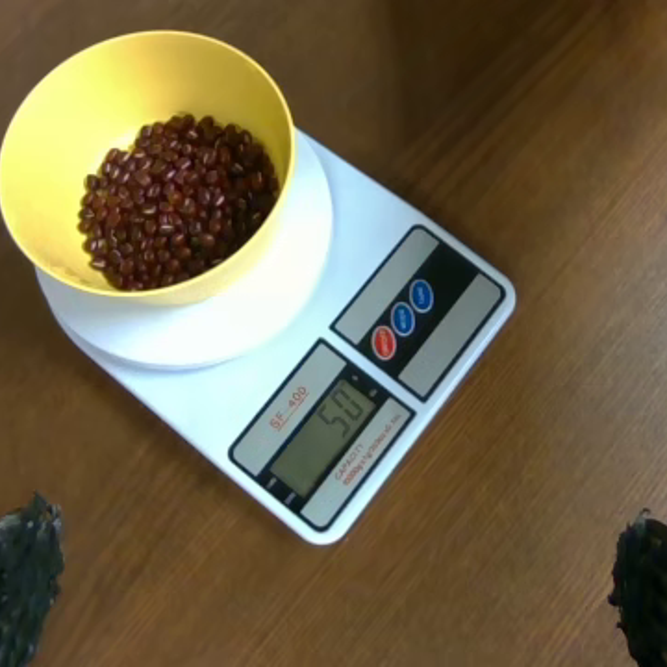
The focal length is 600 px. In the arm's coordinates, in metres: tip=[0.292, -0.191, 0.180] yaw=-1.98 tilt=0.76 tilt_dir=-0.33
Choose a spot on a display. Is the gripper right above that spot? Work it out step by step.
Display: pixel (336, 419)
Spot straight below the gripper: (378, 531)
Offset right in the picture ≈ -0.018 m
Offset up in the picture ≈ 0.048 m
Picture right, in the arm's axes = (cos(yaw), sin(yaw)) = (cos(-1.98), sin(-1.98)) = (-0.398, -0.917)
Picture up, in the arm's axes = (-sin(yaw), cos(yaw)) = (0.917, -0.398)
Move = offset right * picture right + offset up * picture up = -0.018 * (-0.398, -0.917) + 0.048 * (0.917, -0.398) = (0.051, -0.003) m
Goal = tip + move = (0.292, -0.191) + (0.051, -0.003) = (0.343, -0.194) m
Length of the move = sqrt(0.051^2 + (-0.003)^2) = 0.051 m
Lined up (within 0.02 m)? 0.051 >= 0.02, so no
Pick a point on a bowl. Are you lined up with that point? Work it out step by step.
Bowl: pixel (143, 76)
Spot straight below the gripper: (378, 531)
Offset right in the picture ≈ -0.100 m
Offset up in the picture ≈ 0.192 m
Picture right, in the arm's axes = (cos(yaw), sin(yaw)) = (cos(-1.98), sin(-1.98)) = (-0.398, -0.917)
Picture up, in the arm's axes = (-sin(yaw), cos(yaw)) = (0.917, -0.398)
Move = offset right * picture right + offset up * picture up = -0.100 * (-0.398, -0.917) + 0.192 * (0.917, -0.398) = (0.216, 0.015) m
Goal = tip + move = (0.292, -0.191) + (0.216, 0.015) = (0.508, -0.176) m
Length of the move = sqrt(0.216^2 + 0.015^2) = 0.217 m
Lined up (within 0.02 m)? 0.217 >= 0.02, so no
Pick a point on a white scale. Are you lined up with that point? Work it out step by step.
White scale: pixel (299, 371)
Spot straight below the gripper: (378, 531)
Offset right in the picture ≈ -0.034 m
Offset up in the picture ≈ 0.069 m
Picture right, in the arm's axes = (cos(yaw), sin(yaw)) = (cos(-1.98), sin(-1.98)) = (-0.398, -0.917)
Picture up, in the arm's axes = (-sin(yaw), cos(yaw)) = (0.917, -0.398)
Move = offset right * picture right + offset up * picture up = -0.034 * (-0.398, -0.917) + 0.069 * (0.917, -0.398) = (0.077, 0.004) m
Goal = tip + move = (0.292, -0.191) + (0.077, 0.004) = (0.369, -0.187) m
Length of the move = sqrt(0.077^2 + 0.004^2) = 0.077 m
Lined up (within 0.02 m)? 0.077 >= 0.02, so no
